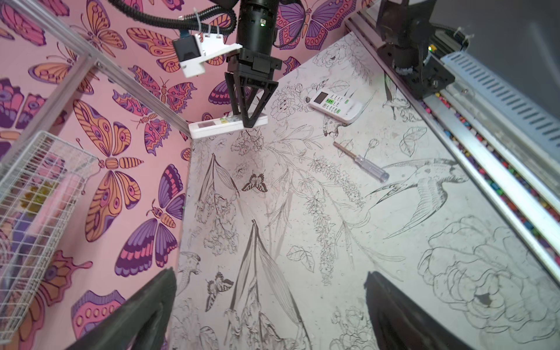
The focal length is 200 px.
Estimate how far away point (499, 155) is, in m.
0.316
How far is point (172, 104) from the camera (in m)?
0.812
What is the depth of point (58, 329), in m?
0.377
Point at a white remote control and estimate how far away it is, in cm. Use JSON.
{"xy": [343, 108], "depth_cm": 49.2}
